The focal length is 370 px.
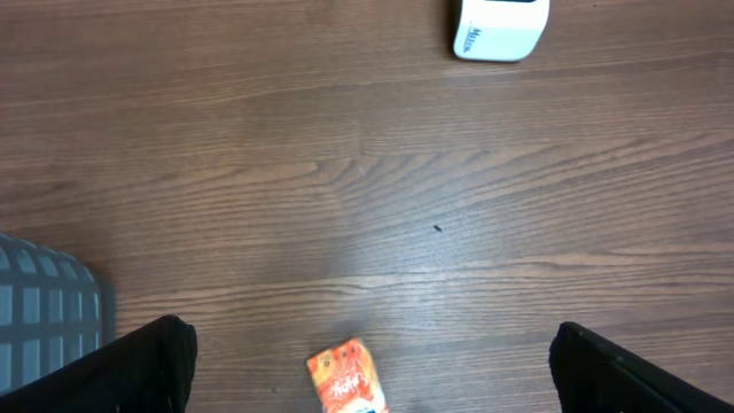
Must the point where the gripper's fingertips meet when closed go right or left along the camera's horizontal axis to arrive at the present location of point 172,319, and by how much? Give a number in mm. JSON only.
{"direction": "left", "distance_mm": 47}

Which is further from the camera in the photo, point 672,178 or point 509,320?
point 672,178

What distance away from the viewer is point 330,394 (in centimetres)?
31.8

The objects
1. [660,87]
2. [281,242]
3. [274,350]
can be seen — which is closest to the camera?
[274,350]

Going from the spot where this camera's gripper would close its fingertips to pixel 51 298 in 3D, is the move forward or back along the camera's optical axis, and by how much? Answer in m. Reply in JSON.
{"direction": "forward", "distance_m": 0.158}

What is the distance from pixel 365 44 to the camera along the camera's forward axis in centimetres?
43.3

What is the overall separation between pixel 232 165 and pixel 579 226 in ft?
1.214

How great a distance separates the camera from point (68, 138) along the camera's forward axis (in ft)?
1.297

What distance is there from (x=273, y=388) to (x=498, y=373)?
0.211m

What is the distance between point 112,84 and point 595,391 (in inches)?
19.88

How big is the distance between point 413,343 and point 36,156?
43.7 cm

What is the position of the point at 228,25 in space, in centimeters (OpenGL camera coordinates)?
(-16.5, 21.4, -43.4)

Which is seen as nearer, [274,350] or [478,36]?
[274,350]

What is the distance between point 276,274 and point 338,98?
0.202 metres

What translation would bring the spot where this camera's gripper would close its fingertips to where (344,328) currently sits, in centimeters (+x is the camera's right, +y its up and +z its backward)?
(-2.3, -8.2, -26.1)

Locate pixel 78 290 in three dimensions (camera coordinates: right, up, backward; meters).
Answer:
(-0.226, -0.064, -0.286)

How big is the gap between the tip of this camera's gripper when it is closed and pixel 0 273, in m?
0.247

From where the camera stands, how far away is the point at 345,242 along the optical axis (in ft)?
1.234

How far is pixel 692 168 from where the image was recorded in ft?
1.334

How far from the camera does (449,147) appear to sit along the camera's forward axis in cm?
40.4

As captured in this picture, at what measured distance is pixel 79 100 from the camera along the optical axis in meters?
0.407

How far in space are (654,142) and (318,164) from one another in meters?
0.375

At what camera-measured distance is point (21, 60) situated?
41.7 centimetres

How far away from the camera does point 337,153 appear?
39.9cm

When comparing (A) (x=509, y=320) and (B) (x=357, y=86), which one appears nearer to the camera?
(A) (x=509, y=320)

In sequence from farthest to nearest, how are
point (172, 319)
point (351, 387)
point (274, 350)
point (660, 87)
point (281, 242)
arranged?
point (660, 87), point (281, 242), point (274, 350), point (351, 387), point (172, 319)

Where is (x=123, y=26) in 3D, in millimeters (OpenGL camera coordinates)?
(-288, 211, -431)
